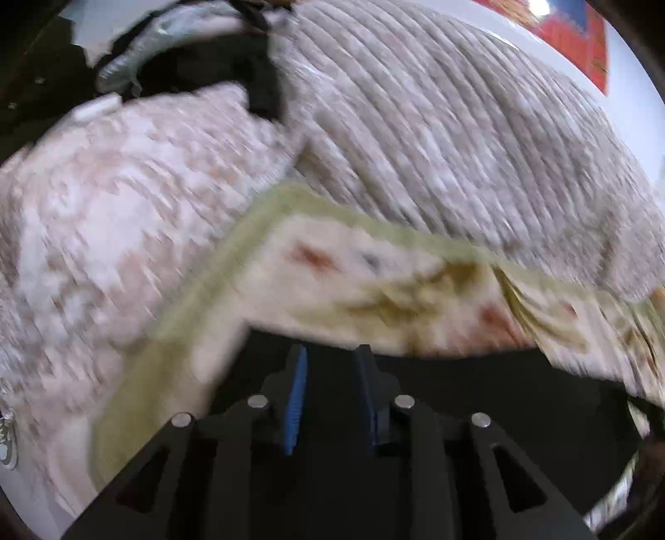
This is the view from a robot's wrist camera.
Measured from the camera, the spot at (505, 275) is 14.0in away.
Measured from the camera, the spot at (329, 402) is 6.6in away.
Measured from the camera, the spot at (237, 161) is 10.7in away.
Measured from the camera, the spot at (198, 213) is 8.7in away.
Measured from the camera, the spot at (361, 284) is 10.9in away.
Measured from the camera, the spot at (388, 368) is 7.9in away.
